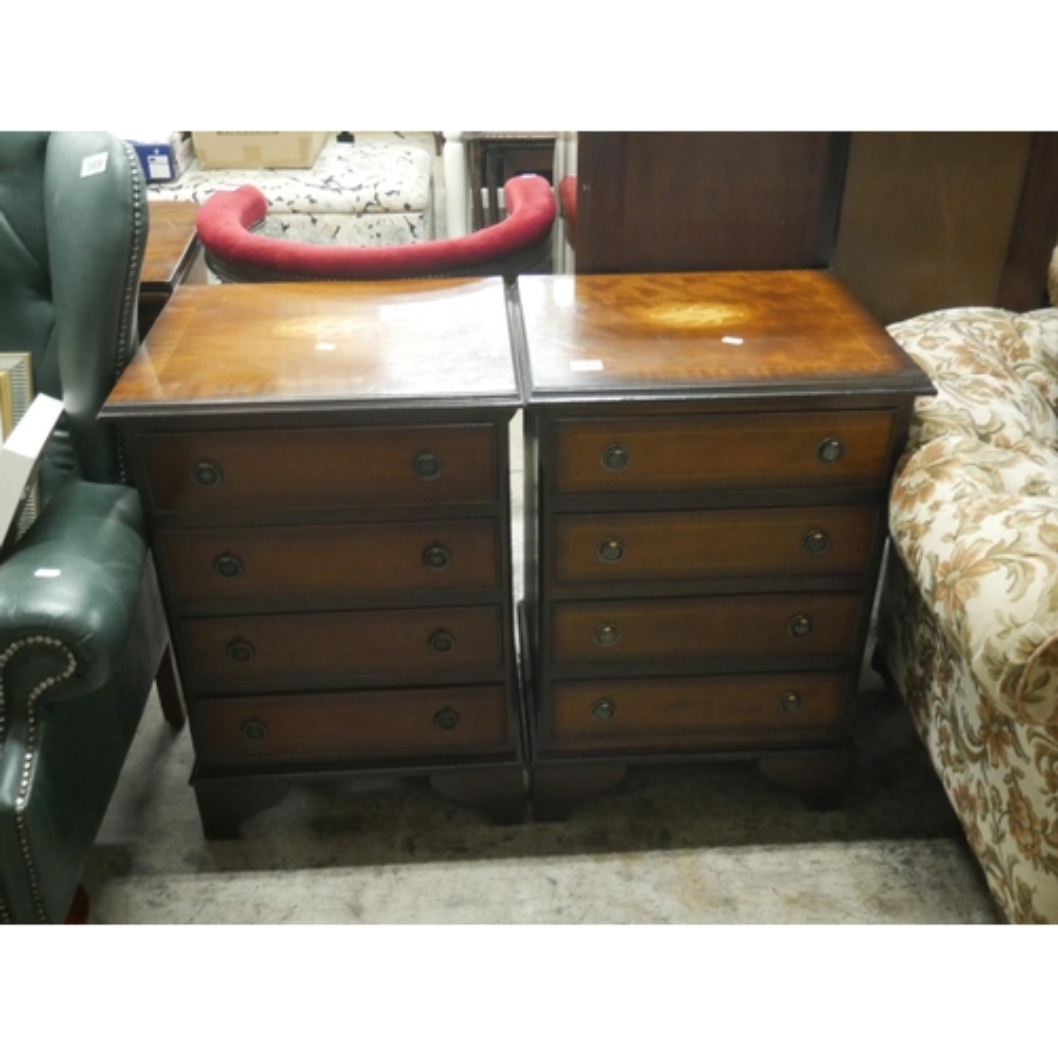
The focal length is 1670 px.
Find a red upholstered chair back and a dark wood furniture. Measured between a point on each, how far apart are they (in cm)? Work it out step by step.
Red upholstered chair back: pixel (375, 261), depth ≈ 287.6 cm
Dark wood furniture: pixel (333, 534), depth ≈ 239.2 cm
Gap in the image plane ≈ 46.8 cm
Depth gap = 287.6 − 239.2 = 48.4 cm
Distance = √(gap in the image plane² + depth gap²) = √(46.8² + 48.4²) = 67.3 cm
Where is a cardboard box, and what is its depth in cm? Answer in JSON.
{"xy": [259, 151], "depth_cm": 450.3}
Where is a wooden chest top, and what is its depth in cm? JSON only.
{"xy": [705, 335], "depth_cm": 242.9}
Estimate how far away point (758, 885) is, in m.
2.578
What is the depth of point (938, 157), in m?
2.656
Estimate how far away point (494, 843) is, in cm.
266.3
